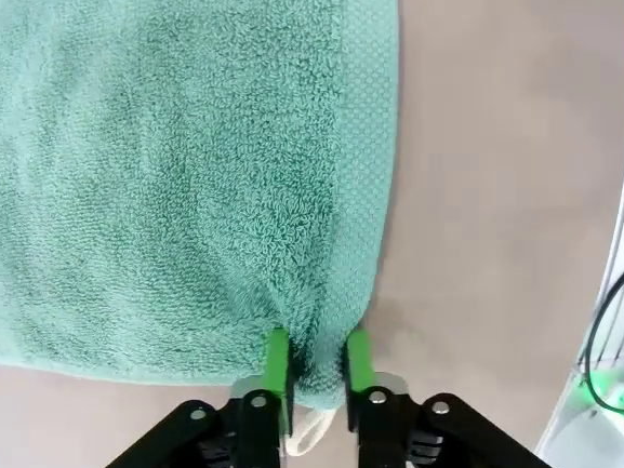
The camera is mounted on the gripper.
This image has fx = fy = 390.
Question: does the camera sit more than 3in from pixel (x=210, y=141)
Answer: yes

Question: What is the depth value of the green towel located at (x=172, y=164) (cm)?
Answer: about 12.8cm

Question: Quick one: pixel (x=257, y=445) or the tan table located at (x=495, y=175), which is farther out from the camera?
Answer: the tan table located at (x=495, y=175)

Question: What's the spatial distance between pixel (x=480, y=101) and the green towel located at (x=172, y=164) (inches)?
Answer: about 4.3in

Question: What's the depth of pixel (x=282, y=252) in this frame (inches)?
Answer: about 5.3in

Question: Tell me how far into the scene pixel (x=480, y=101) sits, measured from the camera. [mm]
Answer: about 123mm

